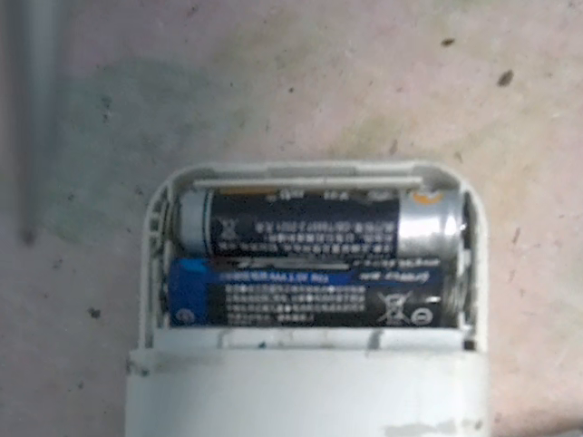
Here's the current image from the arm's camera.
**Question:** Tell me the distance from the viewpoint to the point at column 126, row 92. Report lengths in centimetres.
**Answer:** 12.5 centimetres

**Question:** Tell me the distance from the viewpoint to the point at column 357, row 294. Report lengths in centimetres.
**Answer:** 9.4 centimetres

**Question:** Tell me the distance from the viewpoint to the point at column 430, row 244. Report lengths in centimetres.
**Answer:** 9.6 centimetres

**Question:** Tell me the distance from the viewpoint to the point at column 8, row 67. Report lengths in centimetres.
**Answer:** 13.1 centimetres

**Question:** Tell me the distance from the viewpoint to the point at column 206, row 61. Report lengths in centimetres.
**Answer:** 12.4 centimetres

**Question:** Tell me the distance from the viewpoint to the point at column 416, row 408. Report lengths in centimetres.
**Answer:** 8.2 centimetres

